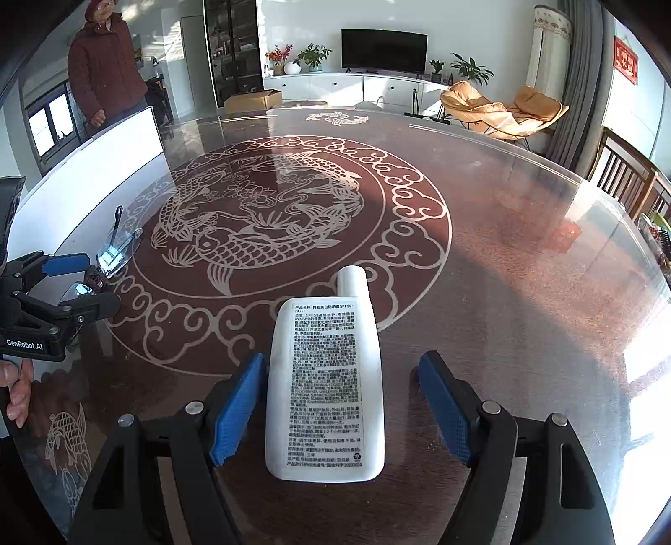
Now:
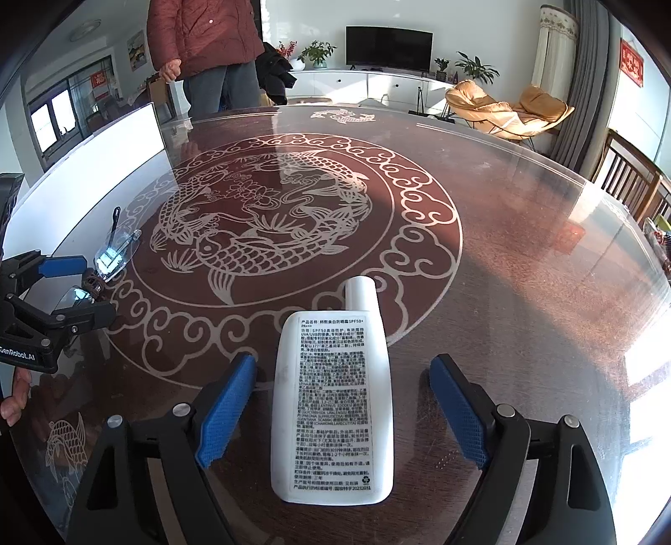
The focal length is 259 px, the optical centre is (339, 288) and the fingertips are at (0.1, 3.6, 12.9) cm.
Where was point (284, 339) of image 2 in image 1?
[278, 325]
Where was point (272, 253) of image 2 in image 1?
[268, 247]
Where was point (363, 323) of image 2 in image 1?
[353, 308]
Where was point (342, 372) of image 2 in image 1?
[334, 353]
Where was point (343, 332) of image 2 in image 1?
[335, 316]
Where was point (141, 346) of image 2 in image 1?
[143, 337]
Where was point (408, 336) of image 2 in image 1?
[398, 322]
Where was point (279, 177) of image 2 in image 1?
[275, 177]
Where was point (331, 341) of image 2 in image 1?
[323, 325]
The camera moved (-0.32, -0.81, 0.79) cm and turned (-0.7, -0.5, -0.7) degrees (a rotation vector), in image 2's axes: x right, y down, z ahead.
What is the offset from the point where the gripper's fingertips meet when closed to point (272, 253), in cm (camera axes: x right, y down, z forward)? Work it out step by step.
In image 1: (268, 247)
Lens distortion: small
Without the rotation = (268, 247) rotated by (0.7, 0.5, 0.7) degrees = (271, 243)
Disparity in y = 243 - 253 = -10 px
Pixels from centre = 243 - 288 = -45 px
Depth = (focal length × move down - pixels from centre × move ahead) / disparity = (259 × (-0.81) - (-45) × 0.79) / (-10) = (-209.79 - (-35.55)) / (-10) = -174.24 / (-10) = 17.4 cm
Right of the camera ≈ -4.6 cm
Down from the camera ≈ -2.5 cm
From the fingertips = (right, down, depth) - fingertips = (-4.6, -2.5, 17.4) - (0.1, 3.6, 12.9) = (-4.7, -6.1, 4.5) cm
Is that point where the fingertips would close? no
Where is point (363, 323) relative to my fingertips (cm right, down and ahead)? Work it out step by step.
In image 1: (353, 308)
Lens distortion: small
Without the rotation = (353, 308) rotated by (0.7, 0.5, 0.7) degrees = (355, 305)
Disparity in y = 305 - 323 = -18 px
Pixels from centre = 305 - 288 = 17 px
Depth = (focal length × move down - pixels from centre × move ahead) / disparity = (259 × (-0.81) - 17 × 0.79) / (-18) = (-209.79 - 13.43) / (-18) = -223.22 / (-18) = 12.4 cm
Right of the camera = (x - centre x) × depth / focal length = (363 - 339) × 12.4 / 259 = 1.1 cm
Down from the camera = (y - centre y) × depth / focal length = (323 - 288) × 12.4 / 259 = 1.7 cm
From the fingertips = (right, down, depth) - fingertips = (1.1, 1.7, 12.4) - (0.1, 3.6, 12.9) = (1.0, -1.9, -0.5) cm
Is that point where the fingertips would close? no
